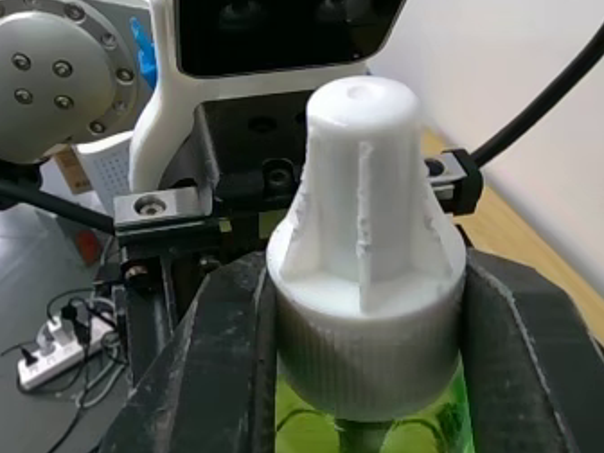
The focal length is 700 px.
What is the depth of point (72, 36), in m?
0.213
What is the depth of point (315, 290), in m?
0.086
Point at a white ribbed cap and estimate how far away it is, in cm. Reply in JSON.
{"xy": [364, 256], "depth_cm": 8.3}
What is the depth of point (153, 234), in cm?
14.1
